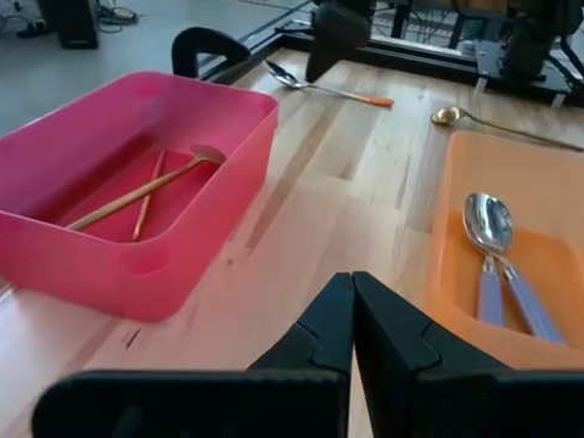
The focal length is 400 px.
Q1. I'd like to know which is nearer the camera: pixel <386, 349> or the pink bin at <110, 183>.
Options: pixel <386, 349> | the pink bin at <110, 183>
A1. pixel <386, 349>

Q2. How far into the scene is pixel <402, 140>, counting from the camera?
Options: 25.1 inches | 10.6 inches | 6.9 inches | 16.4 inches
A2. 16.4 inches

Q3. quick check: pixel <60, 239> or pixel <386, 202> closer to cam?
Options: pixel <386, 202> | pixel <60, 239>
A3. pixel <60, 239>

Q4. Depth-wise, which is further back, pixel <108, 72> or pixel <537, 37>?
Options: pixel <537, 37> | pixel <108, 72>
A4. pixel <108, 72>

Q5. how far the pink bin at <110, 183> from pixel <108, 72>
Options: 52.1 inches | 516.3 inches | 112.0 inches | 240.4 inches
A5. 112.0 inches

